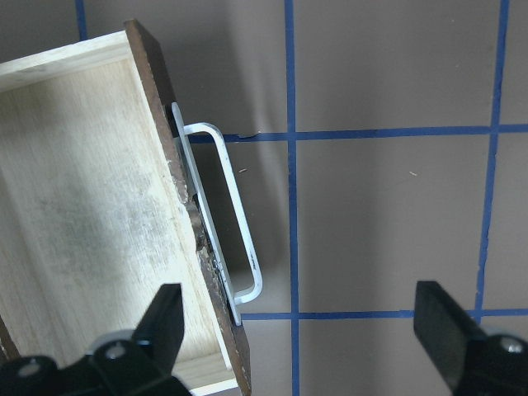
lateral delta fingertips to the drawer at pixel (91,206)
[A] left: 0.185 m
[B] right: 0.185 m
A

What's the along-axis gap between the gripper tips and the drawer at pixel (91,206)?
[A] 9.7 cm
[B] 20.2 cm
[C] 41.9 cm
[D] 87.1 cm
B

